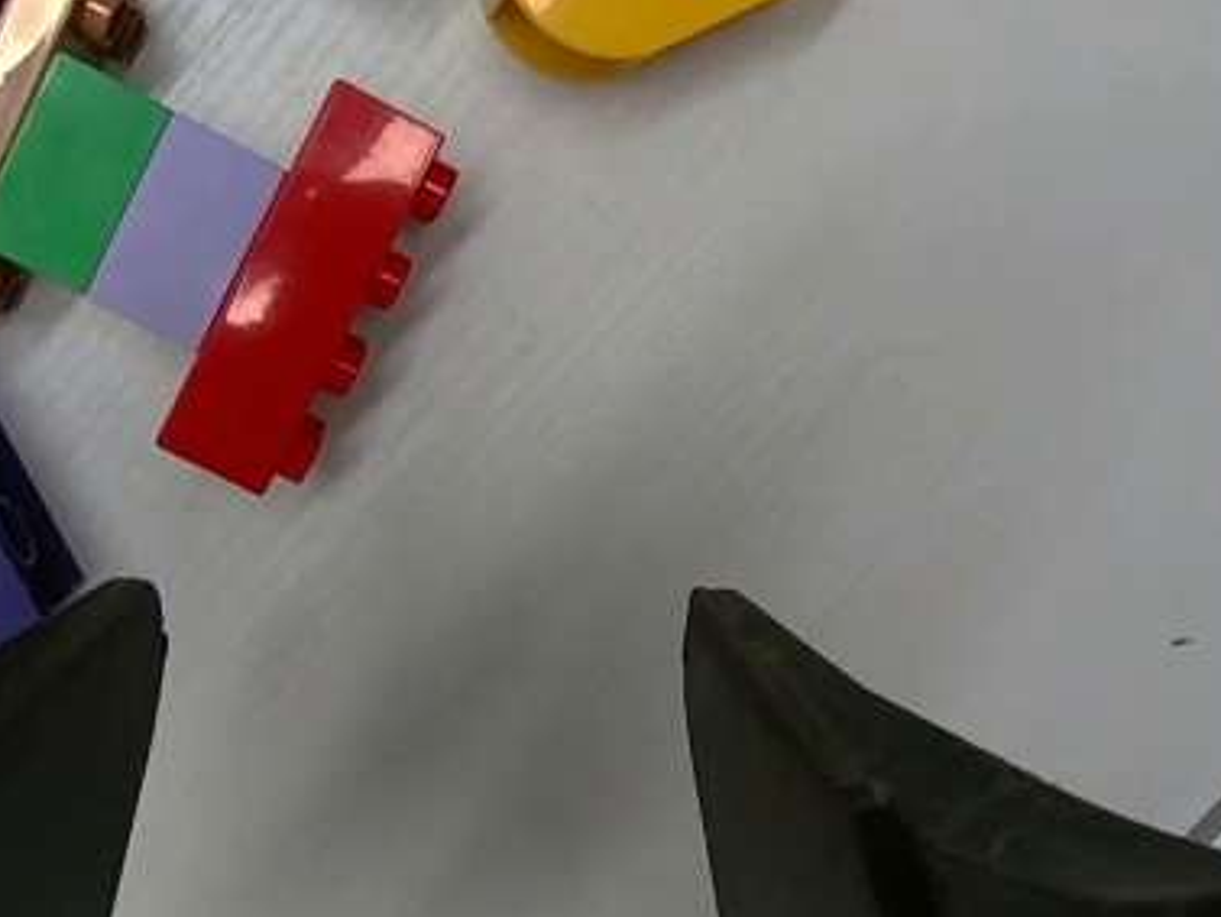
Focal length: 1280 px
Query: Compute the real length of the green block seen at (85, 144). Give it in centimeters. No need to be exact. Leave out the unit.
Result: 3
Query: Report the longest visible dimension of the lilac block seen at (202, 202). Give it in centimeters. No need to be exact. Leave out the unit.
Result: 3
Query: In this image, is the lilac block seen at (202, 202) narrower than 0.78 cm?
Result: No
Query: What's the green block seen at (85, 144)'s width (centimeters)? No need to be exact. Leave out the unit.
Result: 2
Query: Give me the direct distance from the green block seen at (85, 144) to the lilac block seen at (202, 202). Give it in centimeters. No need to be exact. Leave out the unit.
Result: 2
